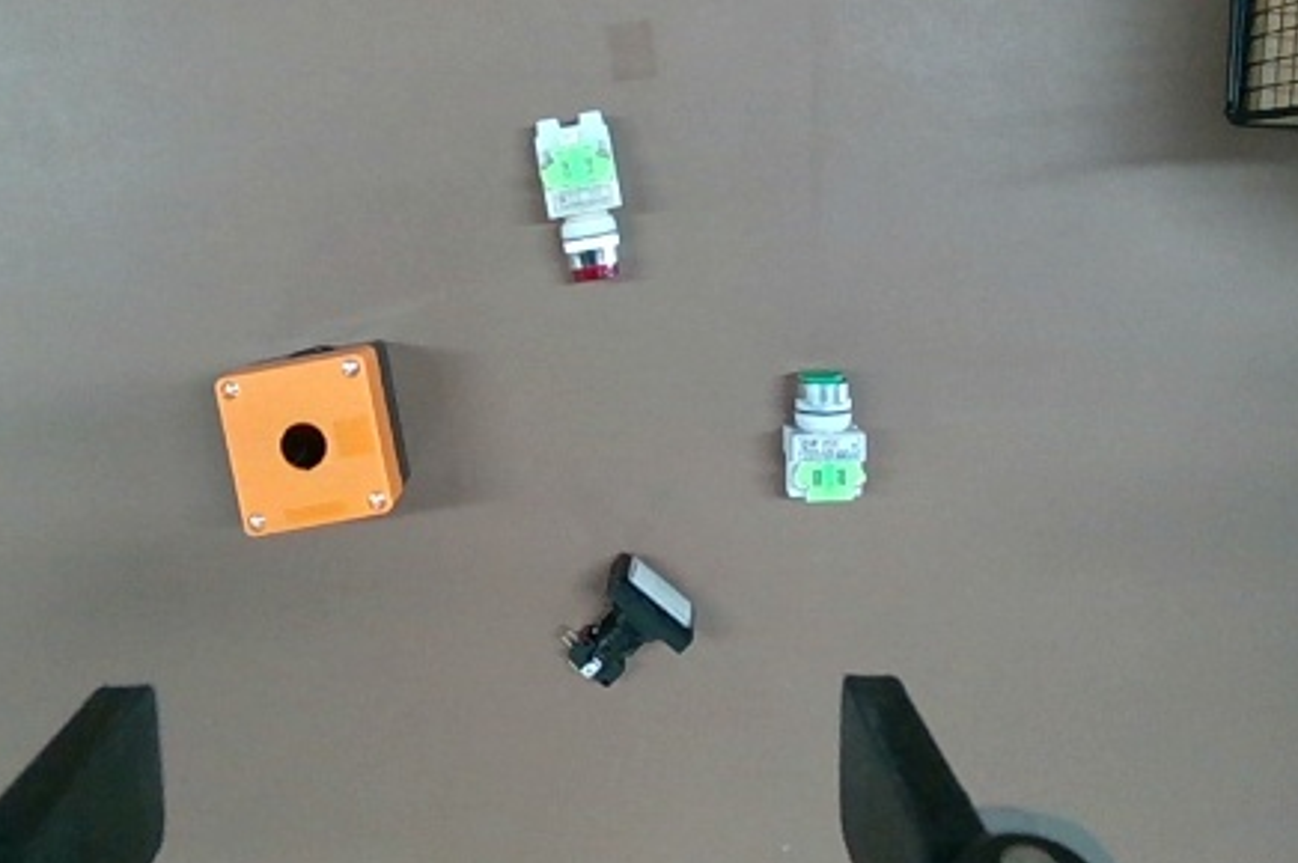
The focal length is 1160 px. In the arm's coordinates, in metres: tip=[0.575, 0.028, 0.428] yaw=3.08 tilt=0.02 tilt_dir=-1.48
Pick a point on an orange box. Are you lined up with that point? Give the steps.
Orange box: pixel (311, 421)
Where the gripper would land: (565, 334)
Offset right in the image ≈ -0.117 m
Offset up in the image ≈ -0.031 m
Image right, in the arm's axes = (cos(yaw), sin(yaw)) = (cos(3.08), sin(3.08)) = (-0.998, 0.062)
Image up, in the arm's axes = (-sin(yaw), cos(yaw)) = (-0.062, -0.998)
Move = offset right × image right + offset up × image up = -0.117 × (-0.998, 0.062) + (-0.031) × (-0.062, -0.998) = (0.119, 0.024) m
Target = tip + move = (0.575, 0.028) + (0.119, 0.024) = (0.694, 0.052) m
Length of the move = √(0.119² + 0.024²) = 0.121 m
Lined up (within 0.02 m)? 0.121 ≥ 0.02, so no
